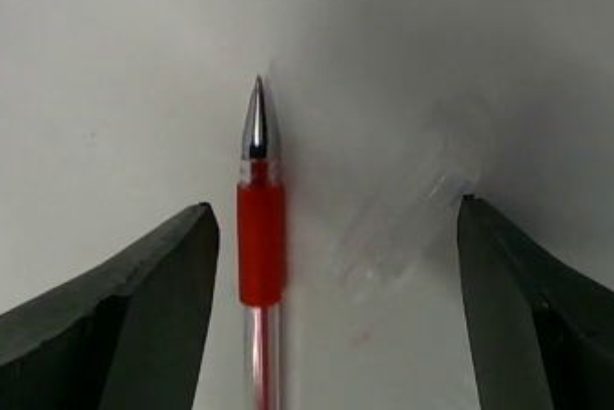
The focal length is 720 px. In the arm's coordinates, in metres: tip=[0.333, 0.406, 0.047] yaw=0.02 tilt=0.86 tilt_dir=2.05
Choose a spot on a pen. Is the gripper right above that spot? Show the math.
Pen: at (259, 183)
Where the gripper would land: (365, 203)
Error right in the picture ≈ -0.024 m
Error up in the picture ≈ 0.003 m
Picture right, in the arm's axes = (cos(yaw), sin(yaw)) = (cos(0.02), sin(0.02)) = (1.000, 0.020)
Picture up, in the arm's axes = (-sin(yaw), cos(yaw)) = (-0.020, 1.000)
Move = error right × picture right + error up × picture up = -0.024 × (1.000, 0.020) + 0.003 × (-0.020, 1.000) = (-0.024, 0.003) m
Goal = tip + move = (0.333, 0.406) + (-0.024, 0.003) = (0.309, 0.409) m
Length of the move = √((-0.024)² + 0.003²) = 0.024 m
Lined up (within 0.02 m)? 0.024 ≥ 0.02, so no
